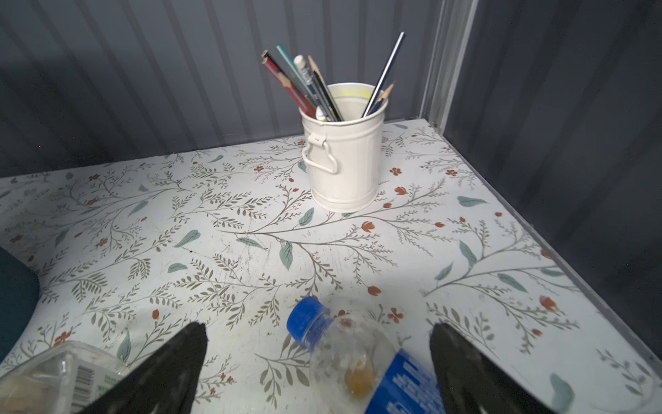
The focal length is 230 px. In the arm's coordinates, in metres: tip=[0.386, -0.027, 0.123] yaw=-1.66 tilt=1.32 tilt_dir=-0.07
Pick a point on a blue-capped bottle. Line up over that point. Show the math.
Blue-capped bottle: at (369, 378)
Spot straight below the gripper: (329, 400)
Error right in the picture ≈ 0.030 m
Error up in the picture ≈ 0.011 m
Picture right, in the arm's axes = (cos(yaw), sin(yaw)) = (cos(-1.66), sin(-1.66)) = (-0.089, -0.996)
Picture up, in the arm's axes = (-sin(yaw), cos(yaw)) = (0.996, -0.089)
Move = error right * picture right + error up * picture up = 0.030 * (-0.089, -0.996) + 0.011 * (0.996, -0.089) = (0.008, -0.031) m
Target = tip + move = (0.386, -0.027) + (0.008, -0.031) = (0.394, -0.058) m
Length of the move = sqrt(0.008^2 + (-0.031)^2) = 0.032 m
Lined up already (within 0.02 m)? 0.032 >= 0.02, so no
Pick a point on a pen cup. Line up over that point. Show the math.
Pen cup: at (341, 153)
Spot straight below the gripper: (329, 400)
Error right in the picture ≈ 0.023 m
Error up in the picture ≈ 0.169 m
Picture right, in the arm's axes = (cos(yaw), sin(yaw)) = (cos(-1.66), sin(-1.66)) = (-0.089, -0.996)
Picture up, in the arm's axes = (-sin(yaw), cos(yaw)) = (0.996, -0.089)
Move = error right * picture right + error up * picture up = 0.023 * (-0.089, -0.996) + 0.169 * (0.996, -0.089) = (0.166, -0.038) m
Target = tip + move = (0.386, -0.027) + (0.166, -0.038) = (0.552, -0.065) m
Length of the move = sqrt(0.166^2 + (-0.038)^2) = 0.170 m
Lined up already (within 0.02 m)? 0.170 >= 0.02, so no
